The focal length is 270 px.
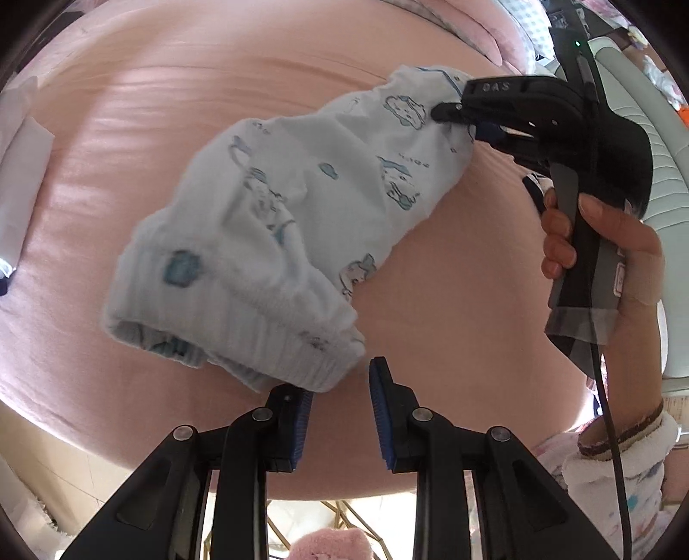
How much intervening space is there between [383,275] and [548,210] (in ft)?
0.352

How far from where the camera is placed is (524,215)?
8.53 inches

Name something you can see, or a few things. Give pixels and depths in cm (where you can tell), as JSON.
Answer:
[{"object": "ribbed waistband", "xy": [241, 336]}, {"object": "pink bed sheet", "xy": [452, 280], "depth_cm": 16.4}]

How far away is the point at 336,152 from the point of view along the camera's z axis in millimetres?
127

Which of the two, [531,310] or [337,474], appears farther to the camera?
[531,310]

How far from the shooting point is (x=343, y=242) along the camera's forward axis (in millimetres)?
125

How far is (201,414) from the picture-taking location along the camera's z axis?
103 mm

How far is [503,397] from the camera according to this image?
0.520 ft

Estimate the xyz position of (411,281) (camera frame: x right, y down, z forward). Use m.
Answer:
(0.042, -0.008, 0.153)

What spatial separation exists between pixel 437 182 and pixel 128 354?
20.7cm

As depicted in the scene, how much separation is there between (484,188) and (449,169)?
6.7 centimetres

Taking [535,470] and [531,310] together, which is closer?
[535,470]

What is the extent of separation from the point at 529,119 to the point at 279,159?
0.142 m

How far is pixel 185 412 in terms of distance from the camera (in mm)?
101

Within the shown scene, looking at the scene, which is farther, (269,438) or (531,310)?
(531,310)

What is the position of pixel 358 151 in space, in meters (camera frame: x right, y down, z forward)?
(0.010, -0.078, 0.130)

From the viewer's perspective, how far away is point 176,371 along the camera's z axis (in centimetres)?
10.4

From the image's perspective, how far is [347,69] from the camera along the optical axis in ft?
0.621
